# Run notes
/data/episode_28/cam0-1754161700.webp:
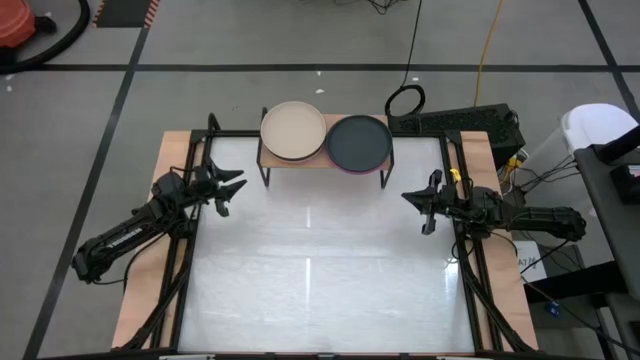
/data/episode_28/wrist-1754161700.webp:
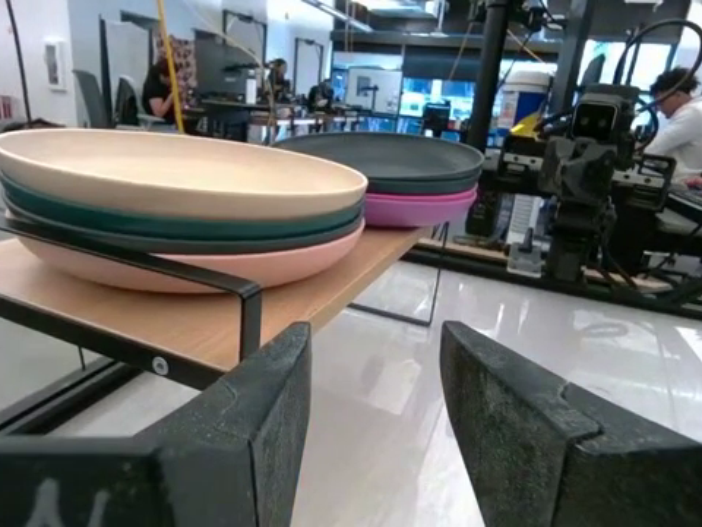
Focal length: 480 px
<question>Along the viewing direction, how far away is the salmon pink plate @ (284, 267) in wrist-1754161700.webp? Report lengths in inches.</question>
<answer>8.7</answer>
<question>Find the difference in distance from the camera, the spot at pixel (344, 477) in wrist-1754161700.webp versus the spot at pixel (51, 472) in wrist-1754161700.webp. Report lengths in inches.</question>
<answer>11.4</answer>
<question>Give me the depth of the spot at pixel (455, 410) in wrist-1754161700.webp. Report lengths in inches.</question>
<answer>3.7</answer>
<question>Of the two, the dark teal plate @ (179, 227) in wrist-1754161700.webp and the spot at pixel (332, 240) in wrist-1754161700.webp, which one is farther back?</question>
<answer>spot at pixel (332, 240) in wrist-1754161700.webp</answer>
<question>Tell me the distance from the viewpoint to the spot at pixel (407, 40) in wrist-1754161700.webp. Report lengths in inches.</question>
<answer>200.1</answer>
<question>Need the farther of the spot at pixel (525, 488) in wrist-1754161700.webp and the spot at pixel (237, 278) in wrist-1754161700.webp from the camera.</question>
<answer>spot at pixel (237, 278) in wrist-1754161700.webp</answer>
